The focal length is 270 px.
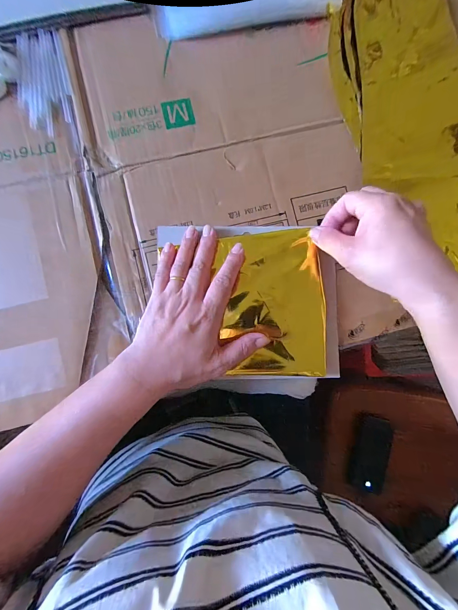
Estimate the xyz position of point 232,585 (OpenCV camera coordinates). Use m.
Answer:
(0.002, 0.173, 0.165)

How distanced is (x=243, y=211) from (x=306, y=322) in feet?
0.455

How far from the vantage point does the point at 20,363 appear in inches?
10.55

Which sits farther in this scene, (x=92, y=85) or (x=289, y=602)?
(x=92, y=85)

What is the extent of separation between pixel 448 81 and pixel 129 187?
0.391m

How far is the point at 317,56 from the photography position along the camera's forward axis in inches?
11.89

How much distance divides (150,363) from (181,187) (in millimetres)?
191

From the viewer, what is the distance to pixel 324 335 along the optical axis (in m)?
0.273

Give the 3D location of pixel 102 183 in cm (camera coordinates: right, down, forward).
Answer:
(-13.8, -13.3, 29.3)

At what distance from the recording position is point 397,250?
20.5 centimetres

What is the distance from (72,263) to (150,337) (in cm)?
12.4

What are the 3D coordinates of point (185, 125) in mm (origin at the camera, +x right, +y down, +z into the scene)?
(-49, -203, 302)

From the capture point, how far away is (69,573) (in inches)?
6.83

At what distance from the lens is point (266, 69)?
0.309 metres

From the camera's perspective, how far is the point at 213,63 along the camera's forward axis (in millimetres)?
311

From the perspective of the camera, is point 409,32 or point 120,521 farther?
point 409,32

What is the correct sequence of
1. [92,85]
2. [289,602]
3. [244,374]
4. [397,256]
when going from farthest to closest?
[92,85]
[244,374]
[397,256]
[289,602]

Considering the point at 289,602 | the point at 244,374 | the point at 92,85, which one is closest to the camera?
the point at 289,602

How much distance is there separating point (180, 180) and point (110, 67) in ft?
0.517

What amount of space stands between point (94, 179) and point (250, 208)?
0.174 meters

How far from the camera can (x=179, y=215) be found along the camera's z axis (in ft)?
0.955

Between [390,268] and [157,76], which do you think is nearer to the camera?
[390,268]

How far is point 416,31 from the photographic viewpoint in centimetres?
31.1
